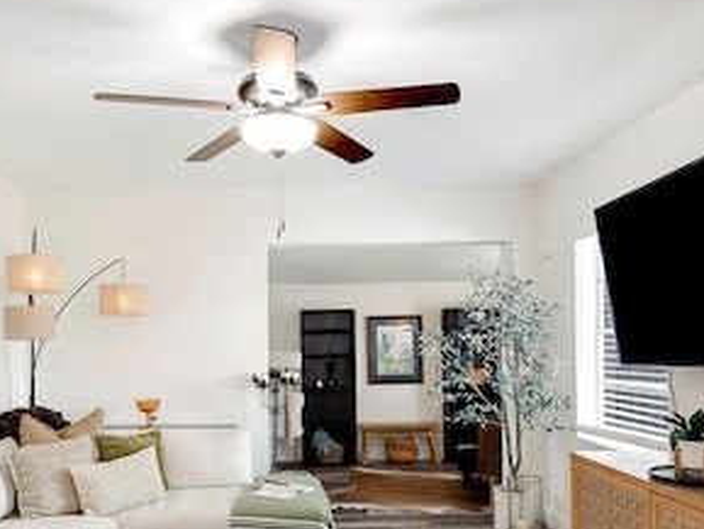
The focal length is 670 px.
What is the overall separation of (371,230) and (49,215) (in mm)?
2482

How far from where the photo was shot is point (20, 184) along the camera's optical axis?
192 inches

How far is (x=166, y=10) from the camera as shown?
2.50 meters

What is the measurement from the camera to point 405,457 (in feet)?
26.9

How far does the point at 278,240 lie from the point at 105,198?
4.49ft

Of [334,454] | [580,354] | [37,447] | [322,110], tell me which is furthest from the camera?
[334,454]

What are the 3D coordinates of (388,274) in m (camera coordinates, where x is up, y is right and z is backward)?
(-0.17, 0.42, -8.44)

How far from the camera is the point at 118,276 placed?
5.01 m

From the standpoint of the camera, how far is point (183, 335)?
5.01 metres

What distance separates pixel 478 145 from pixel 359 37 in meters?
1.69

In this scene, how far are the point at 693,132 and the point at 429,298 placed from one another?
5568 millimetres

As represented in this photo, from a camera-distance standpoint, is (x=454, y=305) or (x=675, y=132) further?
(x=454, y=305)

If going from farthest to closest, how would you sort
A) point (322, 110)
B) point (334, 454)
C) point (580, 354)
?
1. point (334, 454)
2. point (580, 354)
3. point (322, 110)

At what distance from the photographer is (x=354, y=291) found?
348 inches

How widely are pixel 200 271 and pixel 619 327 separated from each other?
2.97m

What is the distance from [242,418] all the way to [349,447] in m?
3.77

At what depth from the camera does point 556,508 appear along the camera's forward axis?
4870 mm

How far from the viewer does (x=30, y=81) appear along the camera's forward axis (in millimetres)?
3057

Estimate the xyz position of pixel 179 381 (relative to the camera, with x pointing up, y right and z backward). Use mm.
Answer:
(-911, -1344, -4956)

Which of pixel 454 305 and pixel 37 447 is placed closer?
pixel 37 447

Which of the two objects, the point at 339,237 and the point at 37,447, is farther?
the point at 339,237

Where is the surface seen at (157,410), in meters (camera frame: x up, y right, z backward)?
(-1.12, -1.49, -4.83)

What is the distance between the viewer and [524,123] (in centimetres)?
394
